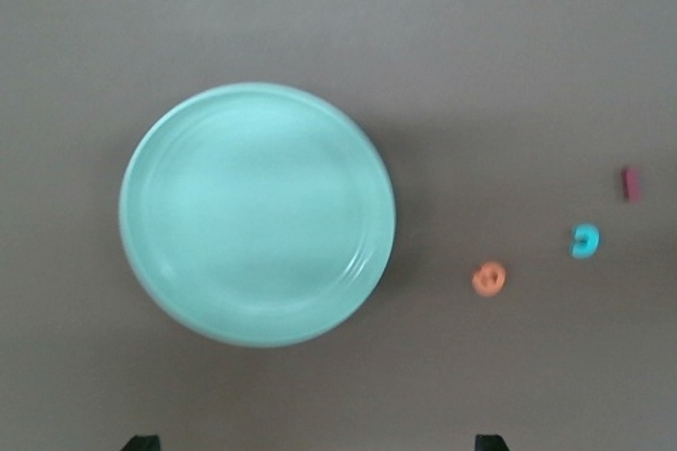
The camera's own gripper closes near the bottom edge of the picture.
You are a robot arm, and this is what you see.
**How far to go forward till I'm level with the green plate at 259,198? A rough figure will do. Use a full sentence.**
The gripper's remaining advance to be level with the green plate at 259,198 is 24 centimeters.

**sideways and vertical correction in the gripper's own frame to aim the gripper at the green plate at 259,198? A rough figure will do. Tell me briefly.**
Shift 6 centimeters left and 8 centimeters up.

